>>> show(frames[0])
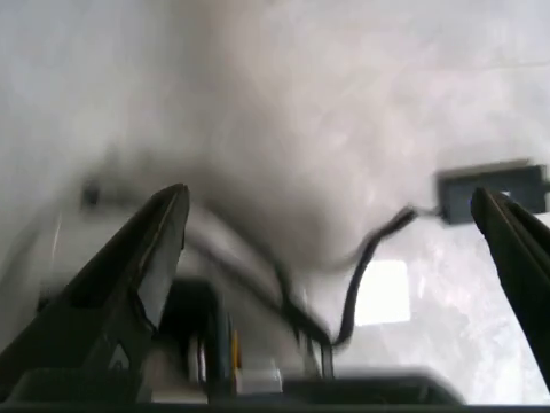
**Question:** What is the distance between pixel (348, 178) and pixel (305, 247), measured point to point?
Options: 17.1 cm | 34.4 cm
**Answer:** 17.1 cm

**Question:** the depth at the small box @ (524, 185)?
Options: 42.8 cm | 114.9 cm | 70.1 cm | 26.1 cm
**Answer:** 70.1 cm

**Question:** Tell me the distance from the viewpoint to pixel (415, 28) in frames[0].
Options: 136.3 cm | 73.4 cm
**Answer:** 73.4 cm

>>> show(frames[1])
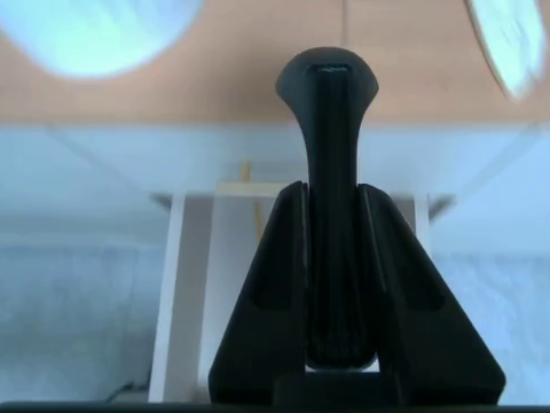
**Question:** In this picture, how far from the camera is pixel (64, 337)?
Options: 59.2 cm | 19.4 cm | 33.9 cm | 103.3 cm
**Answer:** 103.3 cm

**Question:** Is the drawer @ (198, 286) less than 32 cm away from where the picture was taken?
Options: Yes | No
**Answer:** No

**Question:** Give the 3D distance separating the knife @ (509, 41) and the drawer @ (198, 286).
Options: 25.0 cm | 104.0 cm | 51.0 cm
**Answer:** 51.0 cm

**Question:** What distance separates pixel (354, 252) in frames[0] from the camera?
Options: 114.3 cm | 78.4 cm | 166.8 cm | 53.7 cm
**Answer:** 78.4 cm

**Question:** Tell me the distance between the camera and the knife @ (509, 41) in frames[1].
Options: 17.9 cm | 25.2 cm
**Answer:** 25.2 cm

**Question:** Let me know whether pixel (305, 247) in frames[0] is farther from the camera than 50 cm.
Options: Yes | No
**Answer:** Yes

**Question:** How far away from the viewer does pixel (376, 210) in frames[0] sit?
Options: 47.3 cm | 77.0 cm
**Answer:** 77.0 cm

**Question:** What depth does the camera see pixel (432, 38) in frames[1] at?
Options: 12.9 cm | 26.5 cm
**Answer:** 26.5 cm

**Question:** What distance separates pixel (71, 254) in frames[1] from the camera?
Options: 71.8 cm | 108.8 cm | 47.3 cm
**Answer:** 108.8 cm

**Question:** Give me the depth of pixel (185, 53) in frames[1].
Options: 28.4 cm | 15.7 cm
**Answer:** 28.4 cm

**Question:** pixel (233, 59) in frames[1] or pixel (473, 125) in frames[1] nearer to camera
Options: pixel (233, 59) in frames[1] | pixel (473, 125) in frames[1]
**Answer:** pixel (473, 125) in frames[1]

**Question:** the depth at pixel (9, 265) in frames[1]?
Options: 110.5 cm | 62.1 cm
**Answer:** 110.5 cm

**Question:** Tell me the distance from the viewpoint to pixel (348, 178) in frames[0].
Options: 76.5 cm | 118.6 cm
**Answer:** 76.5 cm

